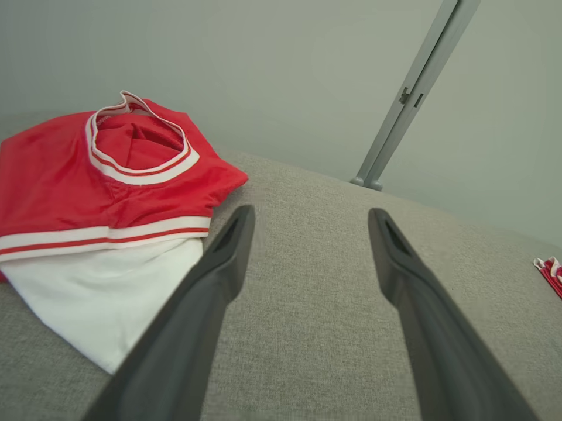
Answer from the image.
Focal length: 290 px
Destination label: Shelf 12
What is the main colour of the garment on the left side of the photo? Bright red
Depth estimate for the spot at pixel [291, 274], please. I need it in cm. around 24.1cm
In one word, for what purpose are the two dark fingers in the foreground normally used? Gripping
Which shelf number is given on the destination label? The destination label gives shelf 12.
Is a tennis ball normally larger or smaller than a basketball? A tennis ball is normally smaller than a basketball.
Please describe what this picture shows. A red garment with white striped trim lies with some white fabric on a grey textile surface, in front of two dark gripper fingers, with a pale wall and a metal post behind.
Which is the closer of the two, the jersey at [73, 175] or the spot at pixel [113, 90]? the jersey at [73, 175]
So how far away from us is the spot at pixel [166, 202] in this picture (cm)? around 22.9cm
